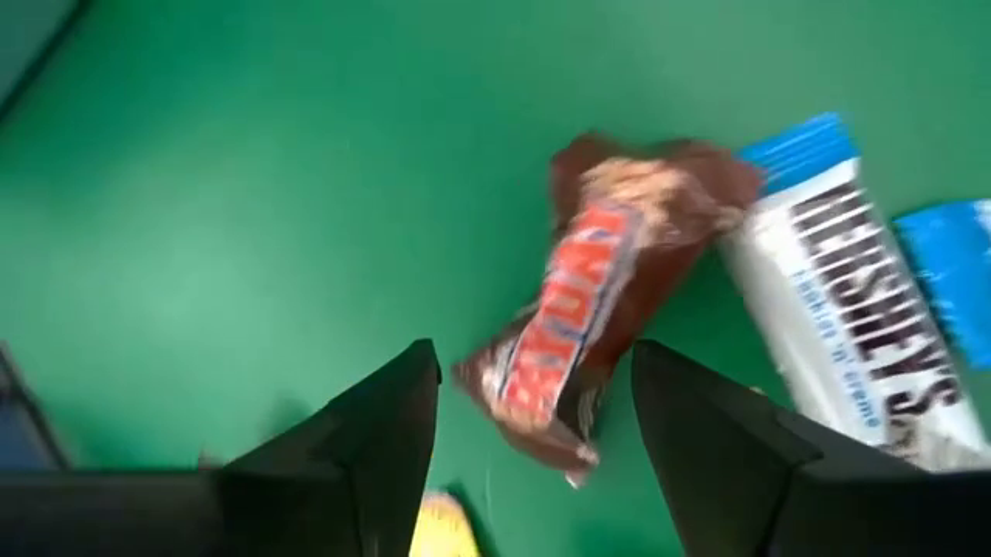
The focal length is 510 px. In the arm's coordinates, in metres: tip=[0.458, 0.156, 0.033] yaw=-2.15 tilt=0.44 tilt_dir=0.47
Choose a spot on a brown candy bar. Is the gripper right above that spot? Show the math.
Brown candy bar: pixel (644, 208)
Where the gripper would land: (545, 356)
Offset right in the picture ≈ 0.019 m
Offset up in the picture ≈ 0.033 m
Picture right, in the arm's axes = (cos(yaw), sin(yaw)) = (cos(-2.15), sin(-2.15)) = (-0.547, -0.837)
Picture up, in the arm's axes = (-sin(yaw), cos(yaw)) = (0.837, -0.547)
Move = offset right × picture right + offset up × picture up = 0.019 × (-0.547, -0.837) + 0.033 × (0.837, -0.547) = (0.017, -0.034) m
Target = tip + move = (0.458, 0.156) + (0.017, -0.034) = (0.475, 0.122) m
Distance to move = √(0.017² + (-0.034)²) = 0.038 m
Lined up (within 0.02 m)? 0.038 ≥ 0.02, so no
